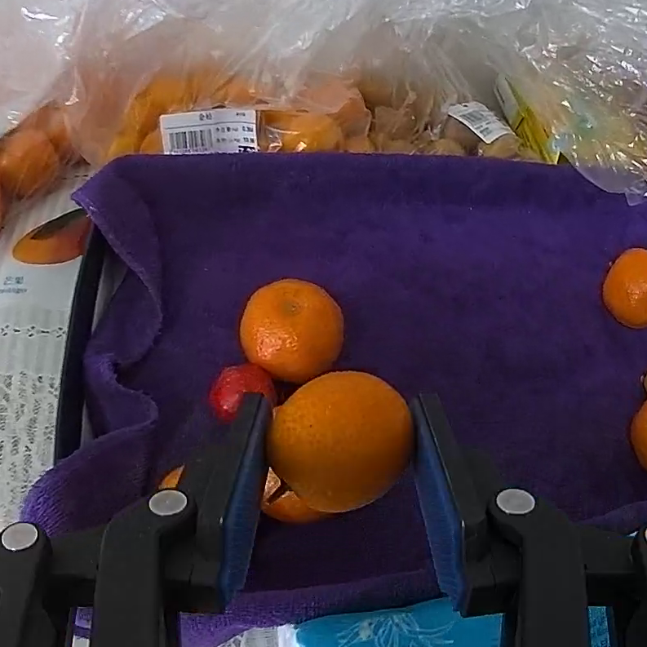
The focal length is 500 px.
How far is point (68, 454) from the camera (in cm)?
14.3
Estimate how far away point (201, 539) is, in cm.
7.0
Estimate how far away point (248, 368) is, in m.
0.183
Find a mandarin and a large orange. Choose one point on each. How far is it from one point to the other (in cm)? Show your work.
Mandarin: pixel (291, 330), depth ≈ 18.7 cm
Large orange: pixel (340, 440), depth ≈ 10.1 cm
Offset across the image ≈ 2.3 cm
Depth offset = 18.7 - 10.1 = 8.6 cm
Distance = sqrt(offset across the image^2 + depth offset^2) = sqrt(2.3^2 + 8.6^2) = 8.9 cm
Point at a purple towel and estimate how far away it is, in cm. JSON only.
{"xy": [430, 237], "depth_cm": 27.2}
